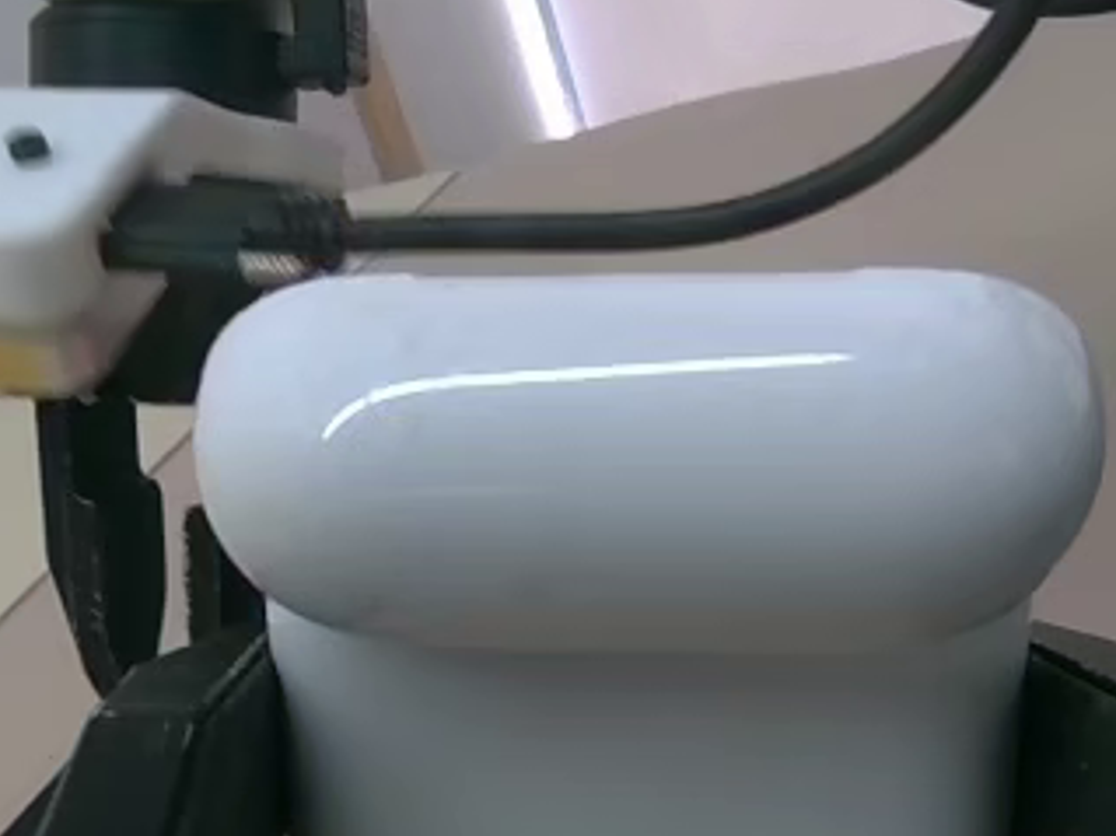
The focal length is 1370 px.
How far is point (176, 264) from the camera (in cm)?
18.6
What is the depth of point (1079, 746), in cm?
8.4
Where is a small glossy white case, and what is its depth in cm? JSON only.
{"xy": [652, 571], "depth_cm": 7.5}
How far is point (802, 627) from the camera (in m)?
0.076
